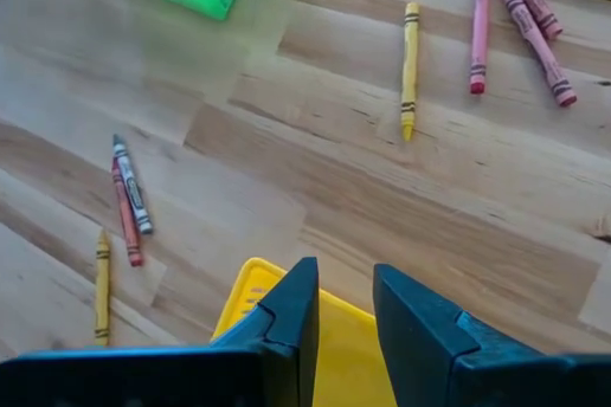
How much more must the gripper move forward for its fingers to be level with the yellow crayon located at (x=404, y=117)? Roughly is fine. Use a full sentence.
=> For the fingertips to be even with the yellow crayon located at (x=404, y=117), the arm must advance 16 centimetres.
To have my jaws aim straight at the yellow bin located at (x=354, y=399), which way in my camera view: up or down? Use a full sentence.
=> Per the wrist feed, pointing the jaws at the yellow bin located at (x=354, y=399) needs a move down.
does the gripper need to shift left to line up with the yellow crayon located at (x=404, y=117)
=> Nope.
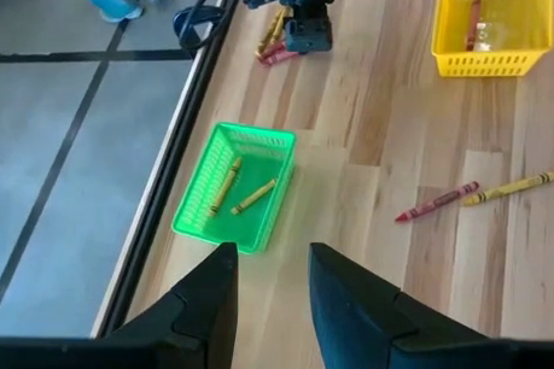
How much more must the gripper move forward for its fingers to be level with the yellow crayon located at (x=526, y=183)? Roughly is fine. Use a full sentence.
=> For the fingertips to be even with the yellow crayon located at (x=526, y=183), the arm must advance 28 centimetres.
does the gripper need to shift left to line up with the yellow crayon located at (x=526, y=183)
=> Nope.
